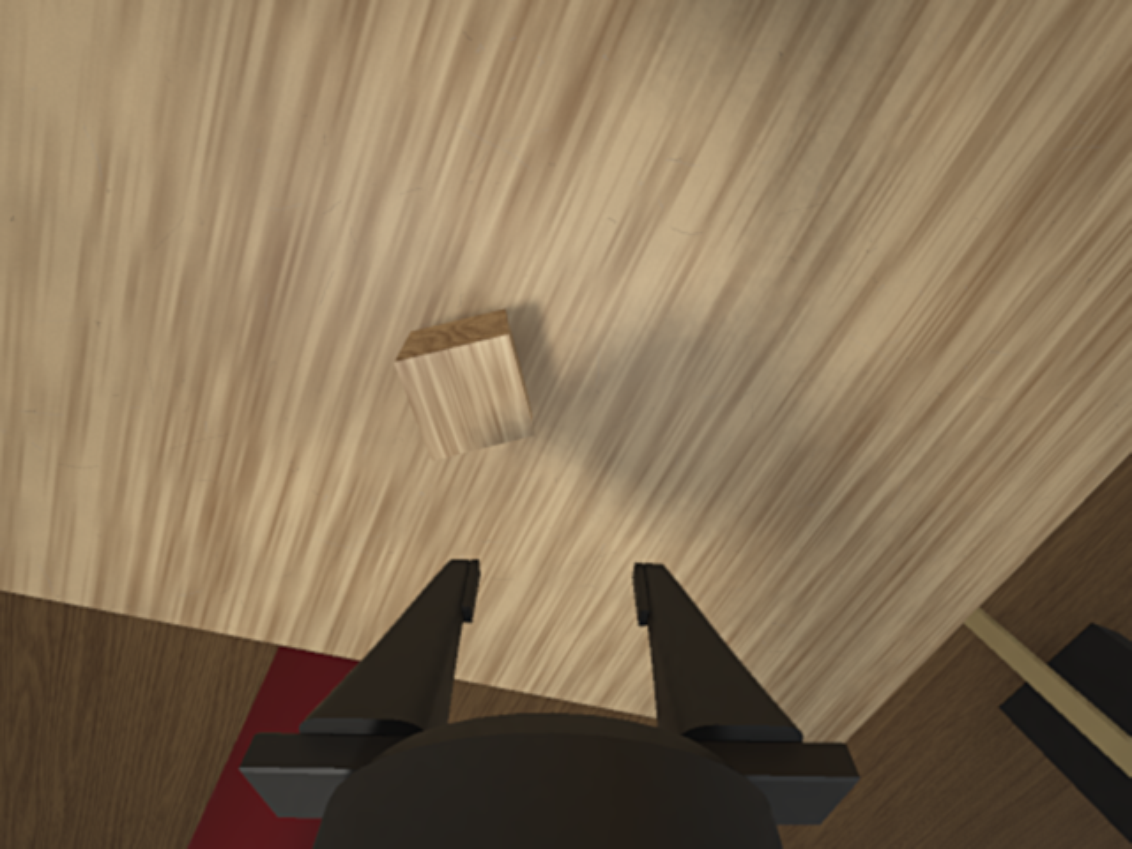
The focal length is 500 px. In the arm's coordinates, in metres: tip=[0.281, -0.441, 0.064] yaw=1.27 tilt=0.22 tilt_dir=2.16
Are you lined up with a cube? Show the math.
Cube: pixel (466, 384)
Spot straight below the gripper: (527, 400)
Error right in the image ≈ -0.025 m
Error up in the image ≈ 0.023 m
Image right, in the arm's axes = (cos(yaw), sin(yaw)) = (cos(1.27), sin(1.27)) = (0.296, 0.955)
Image up, in the arm's axes = (-sin(yaw), cos(yaw)) = (-0.955, 0.296)
Move = error right × image right + error up × image up = -0.025 × (0.296, 0.955) + 0.023 × (-0.955, 0.296) = (-0.029, -0.017) m
Target = tip + move = (0.281, -0.441) + (-0.029, -0.017) = (0.252, -0.458) m
Length of the move = √((-0.029)² + (-0.017)²) = 0.034 m
Lined up (within 0.02 m)? 0.034 ≥ 0.02, so no
